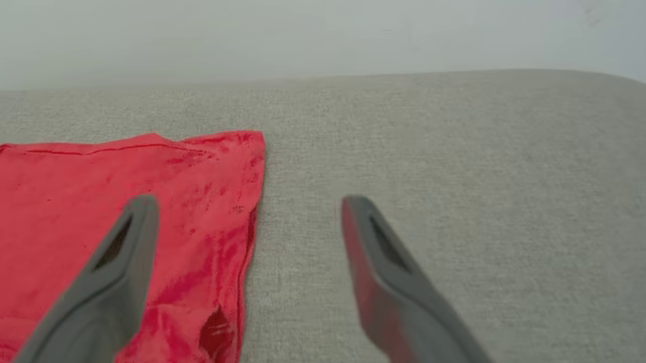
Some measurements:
In camera coordinates, the point at column 521, row 190 has a depth of 11.8 inches.
From where the picture was taken, the point at column 95, row 199 is about 10.8 inches away.
From where the picture was taken, the point at column 551, row 171 is about 12.5 inches away.
In this image, the depth of the point at column 123, row 147 is roughly 12.5 inches.
Measured in 3D, the distance from the point at column 224, row 5 to the point at column 521, row 190 is 16.1 inches.
From the viewpoint of this photo, the point at column 224, row 5 is 21.6 inches away.
Seen from the camera, the point at column 256, row 181 lies at a depth of 11.3 inches.
Along the camera's viewing axis, the point at column 291, row 27 is 22.6 inches out.
